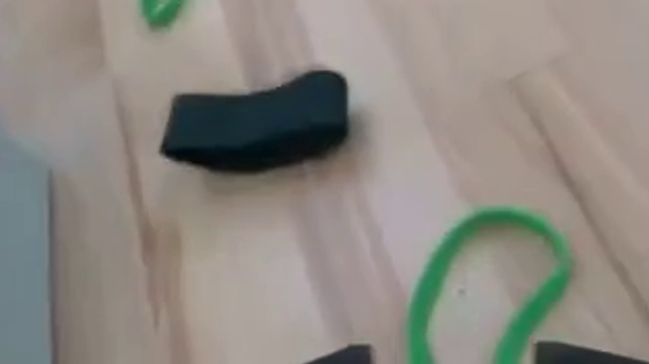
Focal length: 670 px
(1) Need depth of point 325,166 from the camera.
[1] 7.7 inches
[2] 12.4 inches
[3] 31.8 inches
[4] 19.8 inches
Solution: 1
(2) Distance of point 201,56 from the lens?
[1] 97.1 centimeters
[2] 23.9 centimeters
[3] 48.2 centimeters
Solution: 2
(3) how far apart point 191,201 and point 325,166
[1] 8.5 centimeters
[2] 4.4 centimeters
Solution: 2
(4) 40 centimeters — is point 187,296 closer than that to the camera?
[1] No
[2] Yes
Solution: 2
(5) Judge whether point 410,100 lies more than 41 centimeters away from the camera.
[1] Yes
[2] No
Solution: 2
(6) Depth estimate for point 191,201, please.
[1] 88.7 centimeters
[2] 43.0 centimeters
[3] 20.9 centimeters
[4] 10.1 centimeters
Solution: 3
